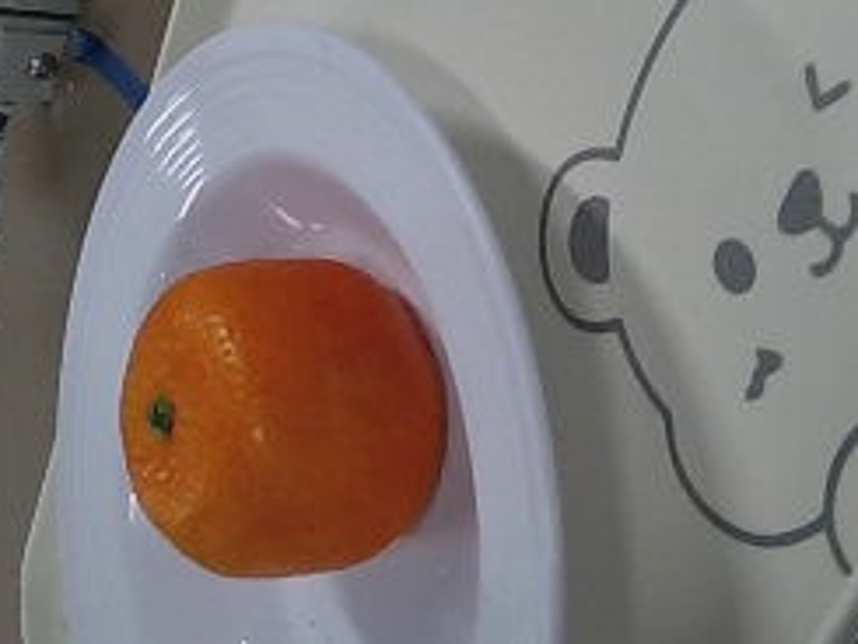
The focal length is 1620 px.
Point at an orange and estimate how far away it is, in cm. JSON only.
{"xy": [281, 383], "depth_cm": 32.9}
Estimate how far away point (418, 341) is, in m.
0.346
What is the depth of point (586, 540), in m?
0.316
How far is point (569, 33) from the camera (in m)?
0.322
